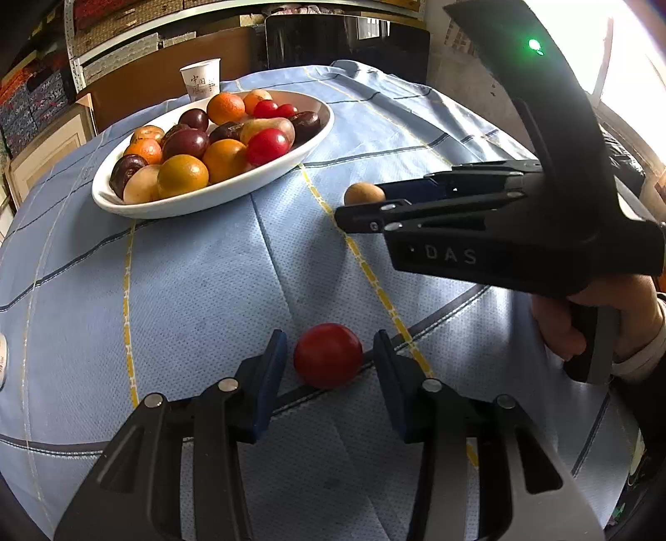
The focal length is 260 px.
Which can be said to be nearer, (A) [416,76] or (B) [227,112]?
(B) [227,112]

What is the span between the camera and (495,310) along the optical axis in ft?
0.458

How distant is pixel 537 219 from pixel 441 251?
0.125ft

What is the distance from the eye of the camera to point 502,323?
0.134m

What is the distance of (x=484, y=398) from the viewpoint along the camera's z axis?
108 mm

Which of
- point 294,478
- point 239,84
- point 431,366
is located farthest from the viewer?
point 239,84

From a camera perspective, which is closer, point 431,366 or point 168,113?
point 431,366

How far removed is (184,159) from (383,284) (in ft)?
0.498

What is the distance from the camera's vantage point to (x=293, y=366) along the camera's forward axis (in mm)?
120

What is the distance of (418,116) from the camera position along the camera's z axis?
28.1 cm

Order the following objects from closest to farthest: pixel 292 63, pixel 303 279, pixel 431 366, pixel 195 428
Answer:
pixel 195 428
pixel 431 366
pixel 303 279
pixel 292 63

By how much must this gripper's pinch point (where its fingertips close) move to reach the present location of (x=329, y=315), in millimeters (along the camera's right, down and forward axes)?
(1, -13, 6)

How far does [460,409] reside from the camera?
6.1 centimetres

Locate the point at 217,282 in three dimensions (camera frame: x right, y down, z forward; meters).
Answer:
(-0.067, 0.005, 0.144)

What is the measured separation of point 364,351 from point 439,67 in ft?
5.721

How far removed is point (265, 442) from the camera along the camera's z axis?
9.7 cm

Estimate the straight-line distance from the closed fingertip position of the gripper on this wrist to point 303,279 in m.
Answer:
0.039

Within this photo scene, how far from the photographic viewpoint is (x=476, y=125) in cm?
30.3

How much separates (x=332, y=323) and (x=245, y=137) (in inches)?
6.19

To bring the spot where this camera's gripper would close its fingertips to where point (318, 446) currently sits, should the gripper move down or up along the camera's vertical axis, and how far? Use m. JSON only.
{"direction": "down", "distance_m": 0.043}

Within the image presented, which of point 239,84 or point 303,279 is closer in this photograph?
point 303,279

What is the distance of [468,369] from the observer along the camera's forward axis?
0.390 feet

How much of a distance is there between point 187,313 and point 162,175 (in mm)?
91

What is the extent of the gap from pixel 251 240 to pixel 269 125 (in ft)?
0.310

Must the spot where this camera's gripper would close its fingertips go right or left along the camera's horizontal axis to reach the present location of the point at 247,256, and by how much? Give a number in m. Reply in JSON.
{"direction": "left", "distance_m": 0.051}

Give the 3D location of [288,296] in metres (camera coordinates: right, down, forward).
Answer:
(-0.023, 0.012, 0.142)

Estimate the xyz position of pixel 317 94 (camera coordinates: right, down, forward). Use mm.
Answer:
(-20, -300, 352)
